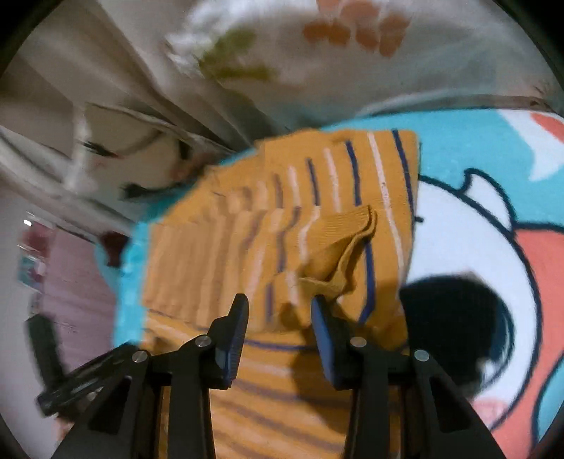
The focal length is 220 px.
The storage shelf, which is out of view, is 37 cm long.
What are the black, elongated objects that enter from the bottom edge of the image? They are the fingers of a gripper.
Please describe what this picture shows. A folded yellow cloth with dark and pale stripes lies on a colourful printed surface, with black gripper fingers in the foreground and pale, shiny material behind it.
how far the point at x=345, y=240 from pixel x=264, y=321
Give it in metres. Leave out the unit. 0.08
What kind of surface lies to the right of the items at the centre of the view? It is a brightly coloured surface printed with a cartoon-like design in blue, white, black and coral.
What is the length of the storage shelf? The storage shelf is 37 cm long.
